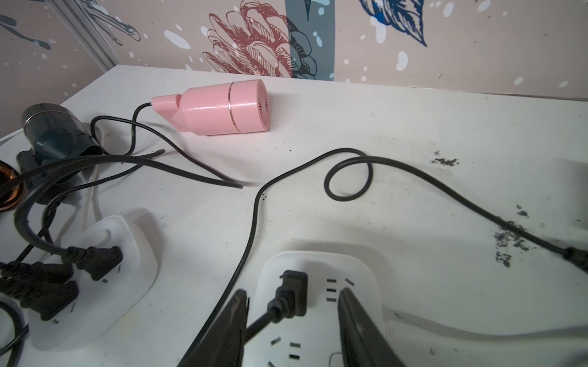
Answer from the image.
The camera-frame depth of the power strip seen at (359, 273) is 0.166 metres.
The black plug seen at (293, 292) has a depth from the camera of 0.135 metres.
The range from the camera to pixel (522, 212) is 0.203 metres.
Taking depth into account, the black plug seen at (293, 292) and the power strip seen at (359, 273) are 0.062 metres apart.
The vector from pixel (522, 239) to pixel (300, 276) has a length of 0.212 metres.
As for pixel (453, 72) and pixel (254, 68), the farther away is pixel (254, 68).
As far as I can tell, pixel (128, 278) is 0.191 metres from the camera.
